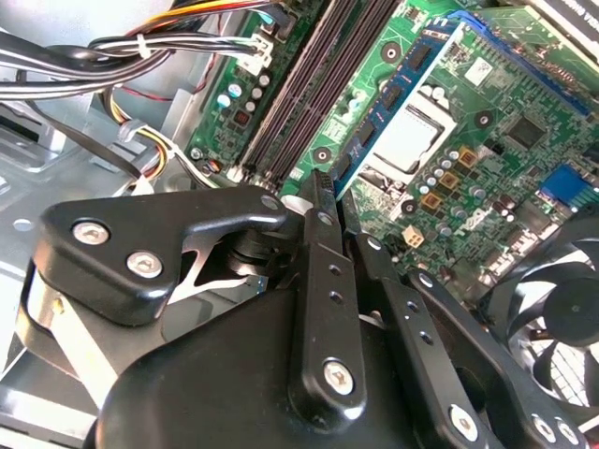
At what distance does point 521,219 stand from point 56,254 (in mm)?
287

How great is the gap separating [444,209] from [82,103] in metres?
0.237

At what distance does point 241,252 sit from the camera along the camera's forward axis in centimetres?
11.4

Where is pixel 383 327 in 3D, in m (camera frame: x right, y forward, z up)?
(0.022, 0.094, -0.027)

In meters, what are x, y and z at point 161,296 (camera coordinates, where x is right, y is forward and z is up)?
(-0.026, 0.071, -0.014)

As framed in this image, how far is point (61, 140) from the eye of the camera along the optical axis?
254 mm

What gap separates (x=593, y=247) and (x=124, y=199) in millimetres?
229

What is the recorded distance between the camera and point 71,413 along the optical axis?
0.184m

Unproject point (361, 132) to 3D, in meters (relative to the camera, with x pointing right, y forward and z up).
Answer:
(0.029, 0.169, 0.041)

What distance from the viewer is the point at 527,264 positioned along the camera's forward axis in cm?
22.9

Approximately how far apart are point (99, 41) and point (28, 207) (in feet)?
0.265

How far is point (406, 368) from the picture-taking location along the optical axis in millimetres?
79

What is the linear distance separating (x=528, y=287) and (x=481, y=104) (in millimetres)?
117

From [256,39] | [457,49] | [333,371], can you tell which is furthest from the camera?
[457,49]

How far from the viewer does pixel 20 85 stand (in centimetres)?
15.5

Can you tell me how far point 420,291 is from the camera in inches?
4.55

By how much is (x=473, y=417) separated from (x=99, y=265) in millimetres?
76

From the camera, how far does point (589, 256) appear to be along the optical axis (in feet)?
0.648

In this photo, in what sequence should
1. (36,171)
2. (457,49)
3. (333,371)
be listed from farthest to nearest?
(457,49) > (36,171) > (333,371)

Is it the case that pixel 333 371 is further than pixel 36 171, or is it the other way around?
pixel 36 171

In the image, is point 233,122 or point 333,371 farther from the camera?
point 233,122

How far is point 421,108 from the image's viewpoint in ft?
0.748
